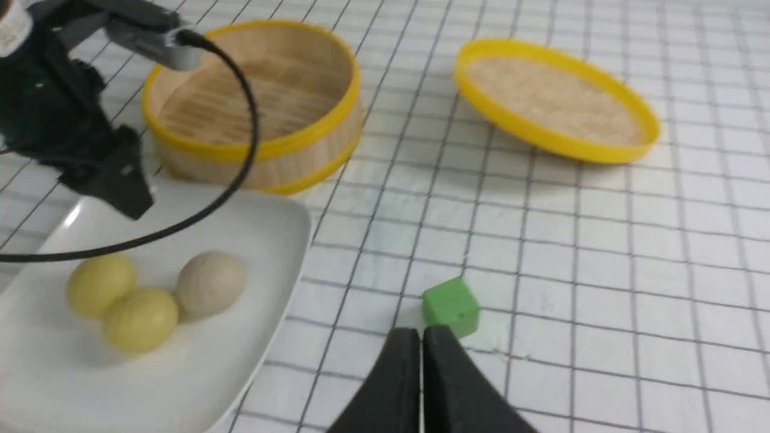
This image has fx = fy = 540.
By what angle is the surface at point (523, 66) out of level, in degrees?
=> approx. 12 degrees
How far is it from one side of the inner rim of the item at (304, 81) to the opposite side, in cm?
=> approx. 20.5 centimetres
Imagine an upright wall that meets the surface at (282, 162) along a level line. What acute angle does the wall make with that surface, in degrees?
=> approx. 0 degrees
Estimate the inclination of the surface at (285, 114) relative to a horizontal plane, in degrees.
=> approx. 5 degrees
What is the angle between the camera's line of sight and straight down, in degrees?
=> approx. 42 degrees
